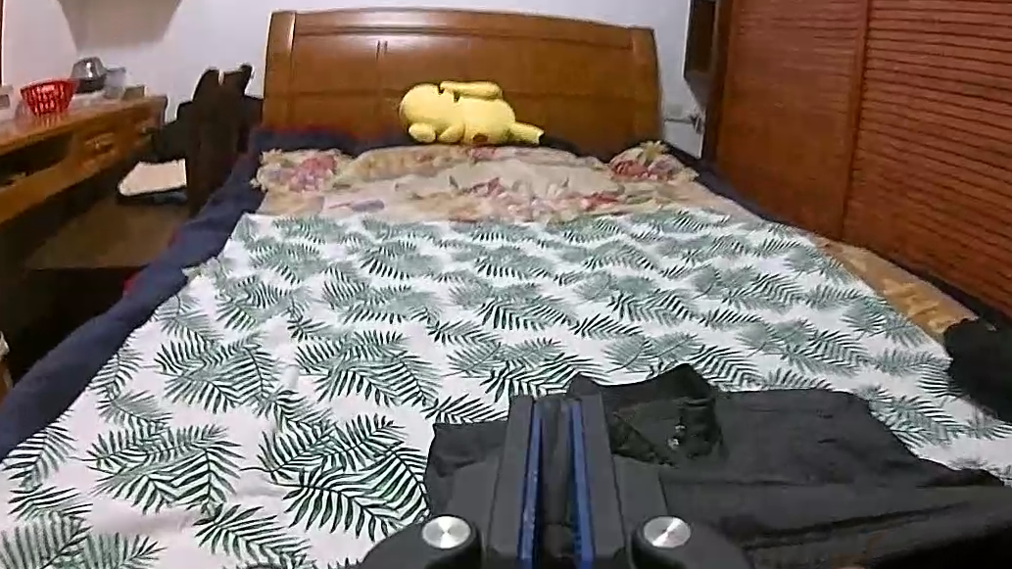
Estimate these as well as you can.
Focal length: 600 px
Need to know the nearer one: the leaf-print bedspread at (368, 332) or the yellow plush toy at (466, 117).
the leaf-print bedspread
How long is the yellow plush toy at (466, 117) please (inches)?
15.6 in
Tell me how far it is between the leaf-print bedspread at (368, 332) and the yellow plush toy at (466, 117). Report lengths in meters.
1.276 m
